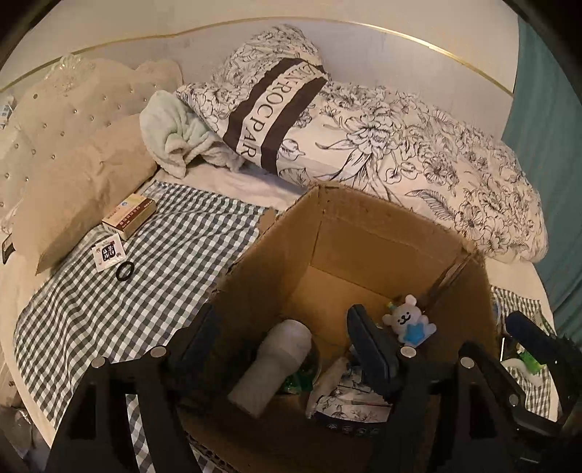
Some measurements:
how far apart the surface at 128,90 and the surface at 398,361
About 1488 mm apart.

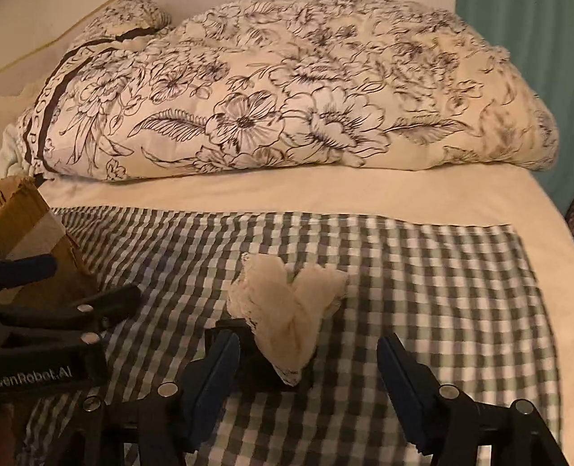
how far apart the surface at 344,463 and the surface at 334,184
About 297 mm apart.

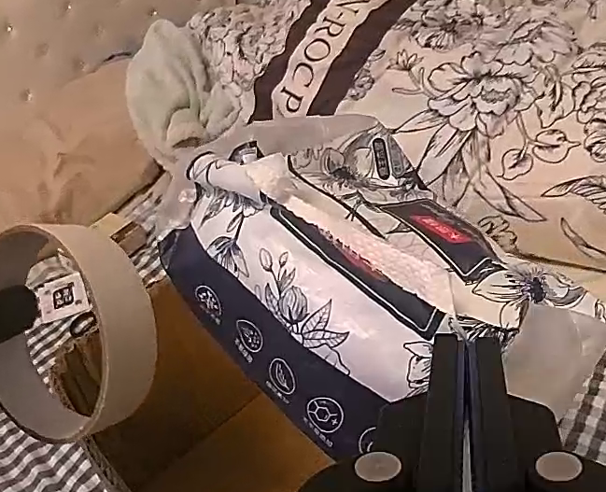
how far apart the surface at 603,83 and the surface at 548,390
About 522 mm apart.

